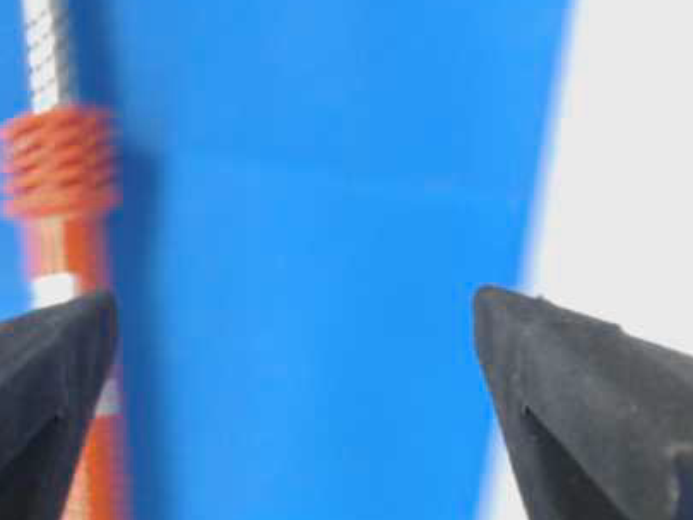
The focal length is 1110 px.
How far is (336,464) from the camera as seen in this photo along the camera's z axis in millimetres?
265

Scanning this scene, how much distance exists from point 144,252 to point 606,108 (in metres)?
0.11

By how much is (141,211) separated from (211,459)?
6.2 centimetres

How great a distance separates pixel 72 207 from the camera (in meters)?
0.25

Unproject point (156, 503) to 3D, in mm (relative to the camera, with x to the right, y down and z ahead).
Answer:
(-45, 58, 264)

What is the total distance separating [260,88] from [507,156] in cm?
6.1

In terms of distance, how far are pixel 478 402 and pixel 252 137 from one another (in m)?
0.08

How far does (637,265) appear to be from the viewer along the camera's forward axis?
26.2cm

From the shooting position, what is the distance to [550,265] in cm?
26.3

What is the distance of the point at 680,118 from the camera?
261 millimetres

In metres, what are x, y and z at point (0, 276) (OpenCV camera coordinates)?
(-0.084, 0.004, 0.267)

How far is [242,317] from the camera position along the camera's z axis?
10.45 inches

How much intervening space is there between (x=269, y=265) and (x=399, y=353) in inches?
1.47

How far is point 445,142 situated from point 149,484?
108 mm

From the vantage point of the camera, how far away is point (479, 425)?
0.27 metres

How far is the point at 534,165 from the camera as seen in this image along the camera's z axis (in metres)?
0.27

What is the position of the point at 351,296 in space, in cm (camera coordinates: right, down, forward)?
(0.1, 0.9, 26.6)

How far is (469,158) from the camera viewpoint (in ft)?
0.87
